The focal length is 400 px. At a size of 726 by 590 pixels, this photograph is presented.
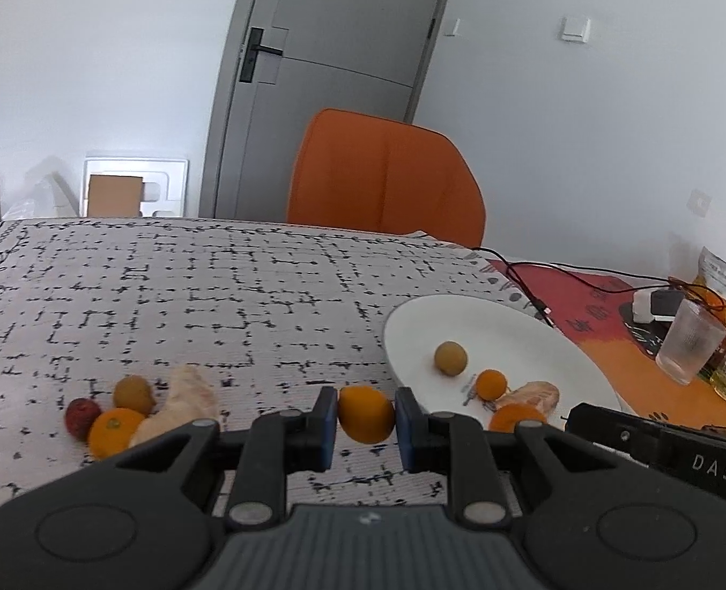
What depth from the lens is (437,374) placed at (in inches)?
12.00

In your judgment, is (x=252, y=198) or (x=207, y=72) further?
(x=252, y=198)

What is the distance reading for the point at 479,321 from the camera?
36.0cm

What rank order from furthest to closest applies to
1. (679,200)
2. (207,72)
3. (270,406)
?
(207,72)
(679,200)
(270,406)

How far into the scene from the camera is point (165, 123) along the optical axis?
1368 millimetres

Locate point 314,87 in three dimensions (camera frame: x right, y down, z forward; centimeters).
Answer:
(-20.5, -86.6, 150.2)

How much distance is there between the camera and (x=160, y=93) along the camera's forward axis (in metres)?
1.292

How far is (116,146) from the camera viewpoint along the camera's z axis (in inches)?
52.19

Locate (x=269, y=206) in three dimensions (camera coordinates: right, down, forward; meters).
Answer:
(-0.413, -0.389, 1.701)

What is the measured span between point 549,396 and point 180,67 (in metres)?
1.640

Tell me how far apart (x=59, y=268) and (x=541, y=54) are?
1.335 m

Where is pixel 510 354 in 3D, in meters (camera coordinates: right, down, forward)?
(0.135, 0.054, 0.347)

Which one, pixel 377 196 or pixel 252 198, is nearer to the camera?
pixel 377 196

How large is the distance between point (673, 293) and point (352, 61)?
4.893ft

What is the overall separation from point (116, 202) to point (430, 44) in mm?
1521

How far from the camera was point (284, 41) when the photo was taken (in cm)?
135.1

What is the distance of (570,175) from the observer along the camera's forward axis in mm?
965

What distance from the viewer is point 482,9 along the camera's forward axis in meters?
1.231

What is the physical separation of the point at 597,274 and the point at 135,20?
175.9 centimetres

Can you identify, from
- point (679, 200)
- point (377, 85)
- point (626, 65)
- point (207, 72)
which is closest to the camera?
point (679, 200)

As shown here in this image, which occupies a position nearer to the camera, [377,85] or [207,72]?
[207,72]

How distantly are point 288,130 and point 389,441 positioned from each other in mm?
1572

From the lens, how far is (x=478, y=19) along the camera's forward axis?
1.268 m
